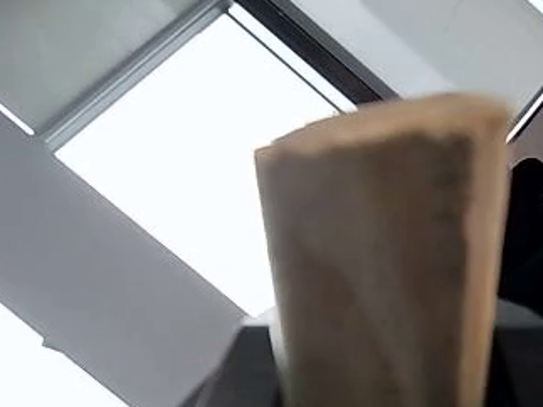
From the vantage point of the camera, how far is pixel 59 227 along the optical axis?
1.909 m

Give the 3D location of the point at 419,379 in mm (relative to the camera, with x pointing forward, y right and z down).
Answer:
(58, 18, 21)

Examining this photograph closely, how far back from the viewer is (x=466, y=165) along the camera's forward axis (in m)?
0.052

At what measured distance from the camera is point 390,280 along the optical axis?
2.22 inches

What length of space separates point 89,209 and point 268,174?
196.9 centimetres

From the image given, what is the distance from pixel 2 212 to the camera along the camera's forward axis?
192.0 cm

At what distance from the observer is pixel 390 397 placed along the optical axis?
0.195ft

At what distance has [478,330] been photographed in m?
0.057

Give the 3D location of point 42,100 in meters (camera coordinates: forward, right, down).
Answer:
(2.193, -0.812, -0.357)

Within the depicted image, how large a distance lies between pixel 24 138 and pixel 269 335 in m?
2.102

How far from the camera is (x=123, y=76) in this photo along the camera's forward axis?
224.4 centimetres

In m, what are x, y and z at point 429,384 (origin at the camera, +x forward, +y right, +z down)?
(0.058, 0.019, 0.022)

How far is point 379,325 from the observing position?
0.058 meters

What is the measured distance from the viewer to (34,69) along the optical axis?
2228mm

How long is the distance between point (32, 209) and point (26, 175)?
0.392ft

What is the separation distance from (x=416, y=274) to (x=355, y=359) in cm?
1.3

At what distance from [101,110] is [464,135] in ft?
7.580
